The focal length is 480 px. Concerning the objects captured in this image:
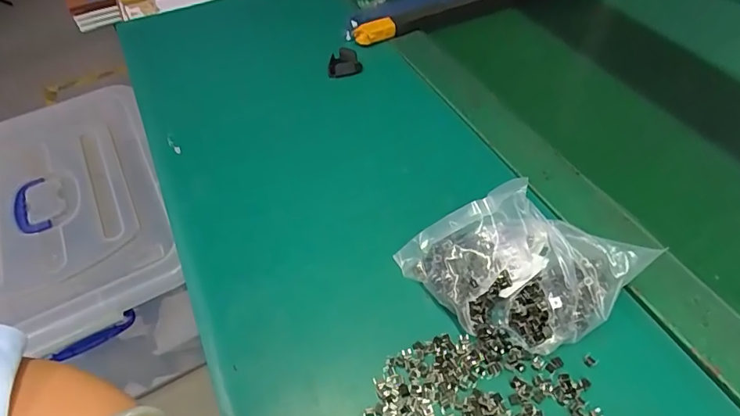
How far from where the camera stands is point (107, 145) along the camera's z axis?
1.048 meters

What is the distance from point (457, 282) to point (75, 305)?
2.327 ft

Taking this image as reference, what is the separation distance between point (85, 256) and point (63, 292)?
7.8 cm

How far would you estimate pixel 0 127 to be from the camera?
3.642 ft

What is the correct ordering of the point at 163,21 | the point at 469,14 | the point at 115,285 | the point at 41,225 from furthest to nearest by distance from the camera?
the point at 41,225 → the point at 115,285 → the point at 163,21 → the point at 469,14

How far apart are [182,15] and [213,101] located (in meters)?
0.323

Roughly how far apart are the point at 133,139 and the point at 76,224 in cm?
23.7

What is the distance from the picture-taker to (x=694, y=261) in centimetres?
38.1

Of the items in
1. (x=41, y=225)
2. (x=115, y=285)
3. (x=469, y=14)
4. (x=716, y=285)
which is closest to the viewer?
(x=716, y=285)

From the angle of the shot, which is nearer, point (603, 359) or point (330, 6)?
point (603, 359)

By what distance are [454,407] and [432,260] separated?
0.106 metres

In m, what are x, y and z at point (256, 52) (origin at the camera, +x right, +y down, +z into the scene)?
(-0.206, -0.282, 0.863)

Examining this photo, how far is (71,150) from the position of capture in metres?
1.068

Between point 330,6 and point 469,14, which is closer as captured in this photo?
point 469,14

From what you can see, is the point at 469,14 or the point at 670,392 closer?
the point at 670,392

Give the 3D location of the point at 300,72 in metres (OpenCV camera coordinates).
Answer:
(-0.135, -0.264, 0.925)

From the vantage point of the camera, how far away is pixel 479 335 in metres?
0.337

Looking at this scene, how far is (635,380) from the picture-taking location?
319mm

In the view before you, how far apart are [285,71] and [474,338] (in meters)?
0.730

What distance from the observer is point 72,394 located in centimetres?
28.1

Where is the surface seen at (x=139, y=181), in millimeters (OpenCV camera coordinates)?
(-460, -54, 949)

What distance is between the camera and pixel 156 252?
2.774 ft

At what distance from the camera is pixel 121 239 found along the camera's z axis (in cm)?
87.6
